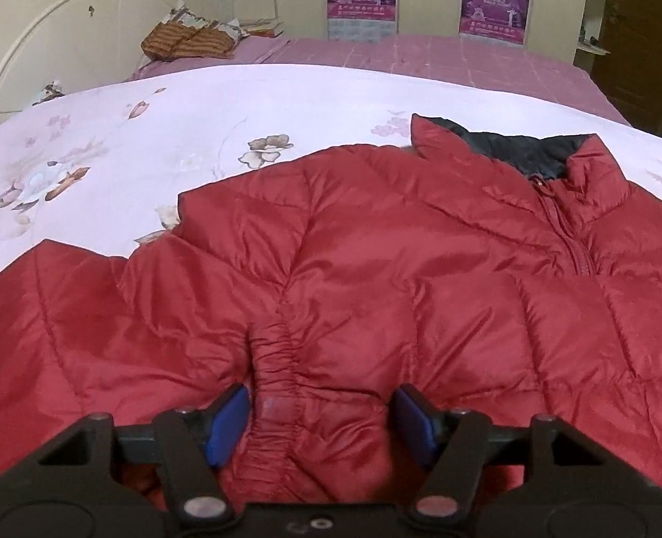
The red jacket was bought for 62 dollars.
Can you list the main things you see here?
Red jacket, floral sheet, black gripper, posters, pink bedding
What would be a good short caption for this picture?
Gripper over a puffy jacket
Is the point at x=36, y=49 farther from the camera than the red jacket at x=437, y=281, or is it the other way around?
The farther one is the point at x=36, y=49.
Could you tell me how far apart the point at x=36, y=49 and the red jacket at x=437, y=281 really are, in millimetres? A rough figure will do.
It's about 1227 millimeters.
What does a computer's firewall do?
Filters network traffic
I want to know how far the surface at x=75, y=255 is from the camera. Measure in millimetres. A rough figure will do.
About 182 millimeters.
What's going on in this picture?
A black gripper with blue-padded fingers is held over a red quilted jacket lying on a white floral sheet, with pink bedding and posters behind it.
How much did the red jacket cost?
The red jacket cost 62 dollars.
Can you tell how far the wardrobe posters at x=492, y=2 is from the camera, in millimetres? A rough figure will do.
I'd say 1654 millimeters.
